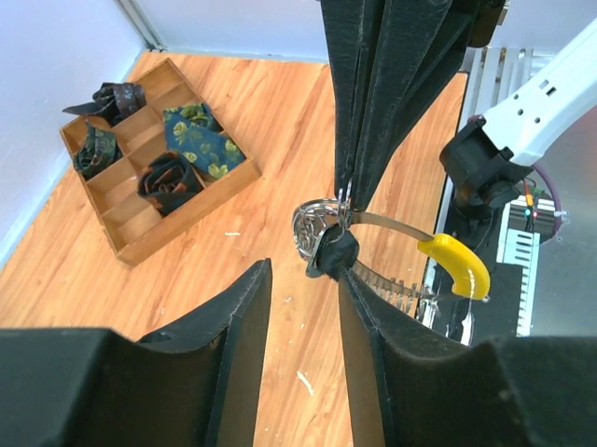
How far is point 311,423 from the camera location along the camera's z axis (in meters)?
0.442

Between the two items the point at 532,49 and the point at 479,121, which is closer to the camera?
the point at 479,121

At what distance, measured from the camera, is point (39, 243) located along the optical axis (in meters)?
0.658

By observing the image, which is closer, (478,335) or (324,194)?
(478,335)

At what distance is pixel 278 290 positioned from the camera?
524 millimetres

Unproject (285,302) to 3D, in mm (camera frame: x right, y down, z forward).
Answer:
(-26, 106, 514)

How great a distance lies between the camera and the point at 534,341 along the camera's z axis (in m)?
0.034

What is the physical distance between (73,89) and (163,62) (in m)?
0.194

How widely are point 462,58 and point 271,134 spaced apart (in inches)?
20.59

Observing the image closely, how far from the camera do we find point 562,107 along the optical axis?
0.334 metres

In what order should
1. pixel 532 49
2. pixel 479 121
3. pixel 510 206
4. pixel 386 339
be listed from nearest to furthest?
1. pixel 386 339
2. pixel 479 121
3. pixel 510 206
4. pixel 532 49

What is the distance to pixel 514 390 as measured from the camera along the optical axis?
3.1 cm

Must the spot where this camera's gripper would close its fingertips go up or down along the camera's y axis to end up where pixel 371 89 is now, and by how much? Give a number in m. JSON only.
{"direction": "up", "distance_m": 0.063}

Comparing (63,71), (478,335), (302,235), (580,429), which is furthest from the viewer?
(63,71)

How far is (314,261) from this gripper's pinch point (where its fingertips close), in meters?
0.017

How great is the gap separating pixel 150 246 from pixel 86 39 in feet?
1.592

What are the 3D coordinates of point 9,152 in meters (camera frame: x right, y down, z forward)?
(-0.530, -0.134, 0.648)

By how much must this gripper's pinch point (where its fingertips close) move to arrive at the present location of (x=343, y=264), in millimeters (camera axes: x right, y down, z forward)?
(18, -1, 14)

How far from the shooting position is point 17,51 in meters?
0.628

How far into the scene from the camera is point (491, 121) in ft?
1.259

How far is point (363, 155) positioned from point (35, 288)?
0.696 meters

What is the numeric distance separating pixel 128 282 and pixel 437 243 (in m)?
0.552

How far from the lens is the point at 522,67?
1.965ft

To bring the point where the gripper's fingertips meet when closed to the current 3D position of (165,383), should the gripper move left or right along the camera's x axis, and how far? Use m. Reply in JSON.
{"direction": "left", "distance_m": 0.018}

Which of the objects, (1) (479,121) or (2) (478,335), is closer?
(1) (479,121)

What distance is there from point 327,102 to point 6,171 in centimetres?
59.4

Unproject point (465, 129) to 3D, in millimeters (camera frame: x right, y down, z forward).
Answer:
(181, -109, 405)
